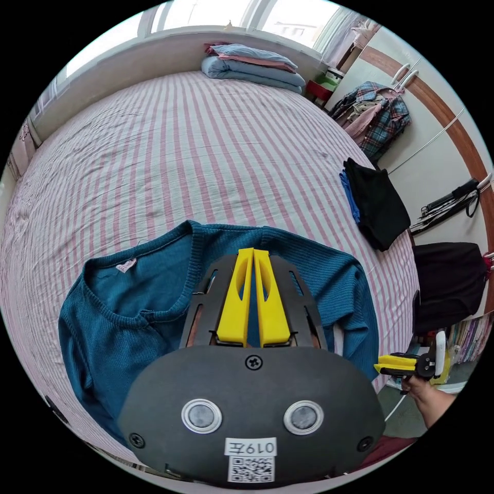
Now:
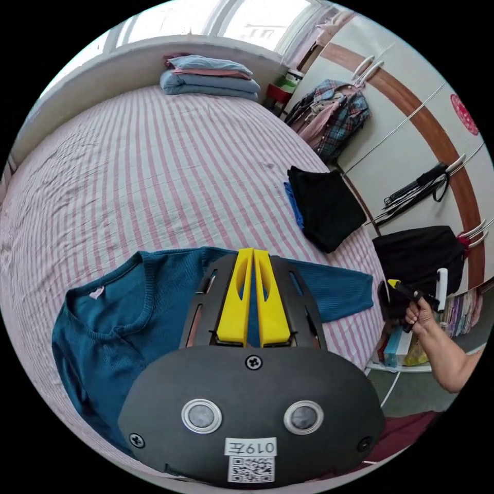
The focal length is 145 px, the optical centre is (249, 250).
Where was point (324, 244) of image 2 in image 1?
[379, 241]
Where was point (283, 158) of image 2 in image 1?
[335, 150]
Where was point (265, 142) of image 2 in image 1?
[317, 132]
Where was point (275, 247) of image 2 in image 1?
[334, 237]
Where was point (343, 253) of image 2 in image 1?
[391, 254]
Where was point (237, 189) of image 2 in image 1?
[297, 172]
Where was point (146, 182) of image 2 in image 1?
[198, 151]
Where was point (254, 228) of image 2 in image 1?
[315, 214]
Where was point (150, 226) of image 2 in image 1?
[203, 195]
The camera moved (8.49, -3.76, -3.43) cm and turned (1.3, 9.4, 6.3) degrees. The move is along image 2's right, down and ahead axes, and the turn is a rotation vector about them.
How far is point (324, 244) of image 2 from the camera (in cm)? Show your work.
Match in image 1: (379, 241)
Lens distortion: too large to triangulate
Depth by eye ≈ 41.8 cm
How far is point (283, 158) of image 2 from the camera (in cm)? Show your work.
Match in image 1: (335, 150)
Lens distortion: too large to triangulate
Depth by eye ≈ 55.2 cm
